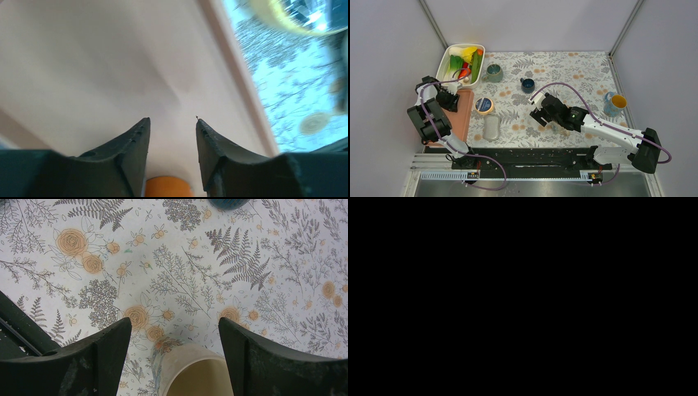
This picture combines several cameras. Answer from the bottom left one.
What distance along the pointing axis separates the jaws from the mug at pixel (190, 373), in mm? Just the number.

14

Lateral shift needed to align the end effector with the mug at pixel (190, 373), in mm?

26 right

